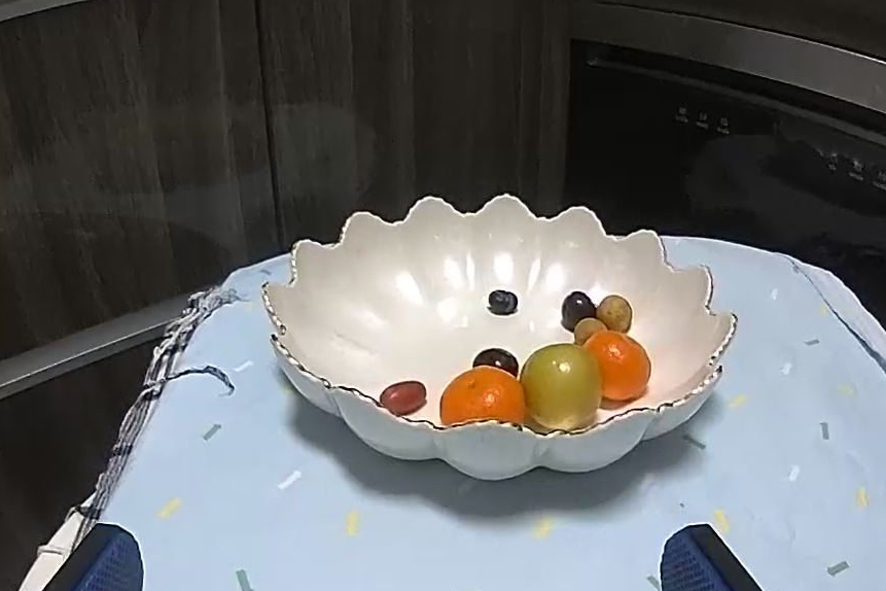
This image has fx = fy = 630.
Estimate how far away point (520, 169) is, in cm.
82.6
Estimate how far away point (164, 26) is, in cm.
48.4
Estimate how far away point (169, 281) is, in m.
0.605
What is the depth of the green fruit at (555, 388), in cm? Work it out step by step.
Actual size: about 4.3 cm
Endpoints: (524, 396), (600, 379)
Size in pixels = sqrt((600 - 524)^2 + (396 - 379)^2) = 78 px
Distance from the camera = focal length * actual size / size in pixels = 630 * 4.3 / 78 = 34.7 cm
